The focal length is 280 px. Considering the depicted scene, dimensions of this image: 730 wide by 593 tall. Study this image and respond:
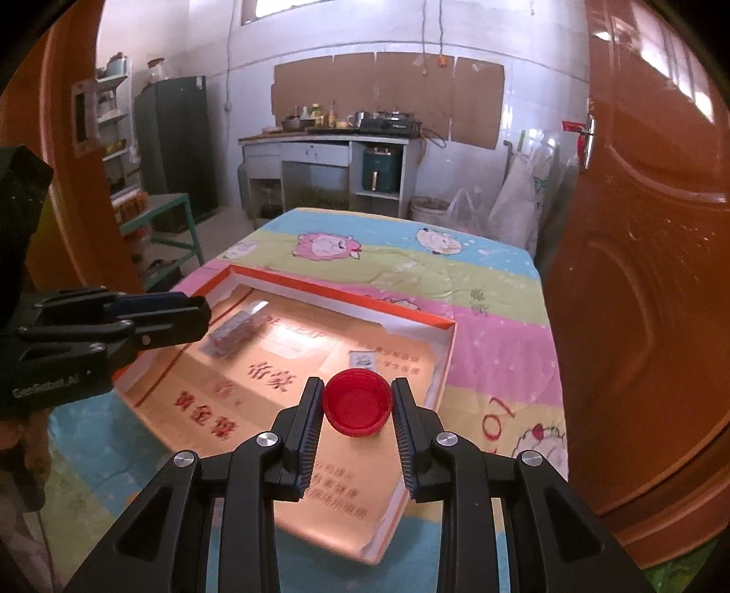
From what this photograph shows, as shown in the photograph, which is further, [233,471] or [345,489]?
[345,489]

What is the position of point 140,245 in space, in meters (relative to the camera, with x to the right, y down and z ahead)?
(-1.579, -0.486, 1.540)

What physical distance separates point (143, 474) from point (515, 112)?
7.393 feet

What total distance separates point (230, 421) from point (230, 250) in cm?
34.3

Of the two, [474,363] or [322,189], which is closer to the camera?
[474,363]

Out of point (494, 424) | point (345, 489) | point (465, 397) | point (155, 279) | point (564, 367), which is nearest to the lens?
point (345, 489)

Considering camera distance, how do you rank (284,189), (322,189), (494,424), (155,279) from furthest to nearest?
(322,189), (284,189), (155,279), (494,424)

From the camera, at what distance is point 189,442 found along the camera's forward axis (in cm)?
19.4

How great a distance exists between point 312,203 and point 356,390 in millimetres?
1981

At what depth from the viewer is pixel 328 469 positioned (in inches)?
7.43

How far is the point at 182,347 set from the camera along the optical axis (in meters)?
0.27

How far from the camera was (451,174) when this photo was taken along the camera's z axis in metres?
1.71

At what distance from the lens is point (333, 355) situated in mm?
277

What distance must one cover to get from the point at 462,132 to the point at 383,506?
2062mm

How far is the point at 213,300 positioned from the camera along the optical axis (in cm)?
33.7

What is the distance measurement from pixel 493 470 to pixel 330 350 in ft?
0.74

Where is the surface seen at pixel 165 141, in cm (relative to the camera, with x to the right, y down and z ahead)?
(-164.2, -144.5, 162.7)

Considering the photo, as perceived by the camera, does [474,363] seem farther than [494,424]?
Yes

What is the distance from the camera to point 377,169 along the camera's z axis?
1.56 metres

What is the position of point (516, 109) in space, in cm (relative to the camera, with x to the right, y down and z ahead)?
(104.8, -136.1, 130.0)

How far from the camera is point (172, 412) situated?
0.701ft

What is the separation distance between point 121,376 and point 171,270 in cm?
154.7

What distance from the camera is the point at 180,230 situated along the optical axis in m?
2.13
